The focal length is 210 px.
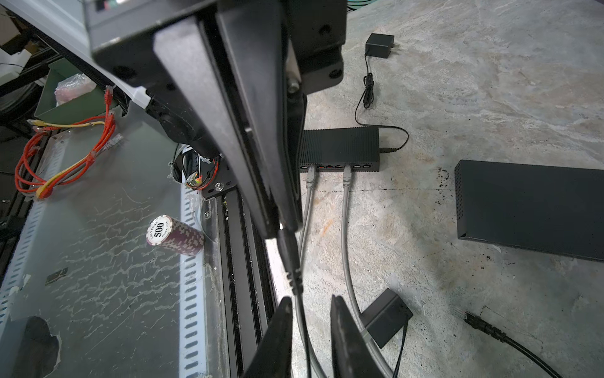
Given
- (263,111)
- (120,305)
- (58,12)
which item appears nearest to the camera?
(263,111)

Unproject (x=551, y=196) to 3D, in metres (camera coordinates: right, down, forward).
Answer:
(0.286, 0.012, 0.251)

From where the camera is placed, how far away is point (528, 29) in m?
0.40

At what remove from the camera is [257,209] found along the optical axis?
83 mm

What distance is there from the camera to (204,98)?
74mm

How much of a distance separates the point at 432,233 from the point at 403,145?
0.427 feet

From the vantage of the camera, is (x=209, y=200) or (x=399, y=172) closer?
(x=399, y=172)

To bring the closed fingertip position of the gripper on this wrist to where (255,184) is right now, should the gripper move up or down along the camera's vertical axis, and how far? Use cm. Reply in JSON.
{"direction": "up", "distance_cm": 5.1}

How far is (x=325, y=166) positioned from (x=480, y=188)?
21.0 centimetres

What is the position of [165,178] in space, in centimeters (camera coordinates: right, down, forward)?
(-29.4, -1.4, 42.8)

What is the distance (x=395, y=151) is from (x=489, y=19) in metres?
0.37

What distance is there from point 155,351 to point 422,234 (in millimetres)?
394

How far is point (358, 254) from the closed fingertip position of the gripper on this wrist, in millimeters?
213

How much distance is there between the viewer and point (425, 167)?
0.33m

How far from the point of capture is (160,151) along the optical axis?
46.5 centimetres

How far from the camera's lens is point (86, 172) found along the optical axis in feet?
1.60

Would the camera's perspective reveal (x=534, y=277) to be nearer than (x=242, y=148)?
No

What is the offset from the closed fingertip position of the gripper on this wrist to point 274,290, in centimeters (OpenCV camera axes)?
(-4.9, 8.5, 20.0)

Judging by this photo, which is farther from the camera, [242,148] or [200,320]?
[200,320]

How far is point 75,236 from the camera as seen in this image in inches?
16.27

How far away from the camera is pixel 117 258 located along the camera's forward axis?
370 millimetres

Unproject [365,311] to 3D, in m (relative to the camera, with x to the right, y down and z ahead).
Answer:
(0.066, 0.141, 0.256)

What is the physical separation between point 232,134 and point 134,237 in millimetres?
432

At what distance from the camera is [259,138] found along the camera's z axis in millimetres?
77

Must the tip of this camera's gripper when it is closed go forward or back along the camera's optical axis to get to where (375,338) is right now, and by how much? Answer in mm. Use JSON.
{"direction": "forward", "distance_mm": 128}

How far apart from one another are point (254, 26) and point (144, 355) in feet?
1.34

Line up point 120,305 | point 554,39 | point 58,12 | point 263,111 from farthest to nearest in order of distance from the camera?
point 554,39
point 120,305
point 58,12
point 263,111
